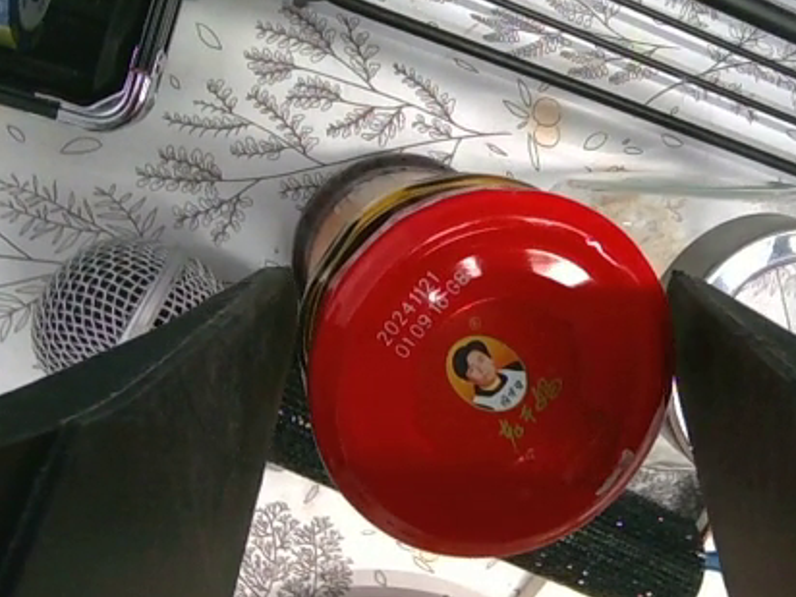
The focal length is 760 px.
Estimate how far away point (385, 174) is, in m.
0.240
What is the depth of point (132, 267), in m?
0.199
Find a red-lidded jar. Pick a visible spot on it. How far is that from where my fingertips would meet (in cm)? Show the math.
Where the fingertips would meet: at (480, 290), depth ≈ 14.9 cm
Red-lidded jar: at (487, 350), depth ≈ 12.6 cm
Forward = object depth − fingertip depth = 12.6 − 14.9 = -2.3 cm
Right of the fingertips ≈ 0.1 cm
Down from the fingertips ≈ 0.7 cm
Distance = √(forward² + right² + down²) = √((-2.3)² + 0.1² + 0.7²) = 2.4 cm
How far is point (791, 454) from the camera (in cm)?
8.8
